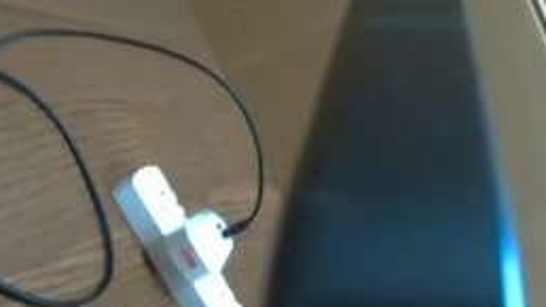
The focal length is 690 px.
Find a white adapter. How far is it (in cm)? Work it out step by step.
Position in the image: (187, 246)
Opposite edges: (170, 286), (231, 249)
Size in the image = sqrt((231 - 170)**2 + (286 - 249)**2) = 71 px
Actual size ~ 6.2 cm
Depth = focal length * actual size / size in the image = 690 * 6.2 / 71 = 60.3 cm
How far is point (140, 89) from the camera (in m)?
0.71
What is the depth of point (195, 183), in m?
0.74
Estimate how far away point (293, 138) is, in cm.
98.5
